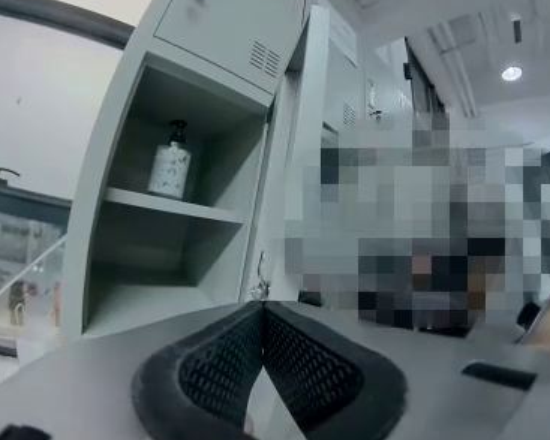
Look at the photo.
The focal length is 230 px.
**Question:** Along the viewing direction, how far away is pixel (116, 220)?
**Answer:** Estimated at 57.8 cm.

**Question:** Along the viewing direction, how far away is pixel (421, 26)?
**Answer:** Estimated at 111.8 cm.

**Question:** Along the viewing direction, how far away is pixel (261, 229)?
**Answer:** Estimated at 40.6 cm.

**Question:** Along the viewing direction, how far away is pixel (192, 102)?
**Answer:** Estimated at 39.9 cm.

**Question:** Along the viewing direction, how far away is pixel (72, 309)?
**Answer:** Estimated at 22.8 cm.

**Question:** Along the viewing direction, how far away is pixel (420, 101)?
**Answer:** Estimated at 365.7 cm.

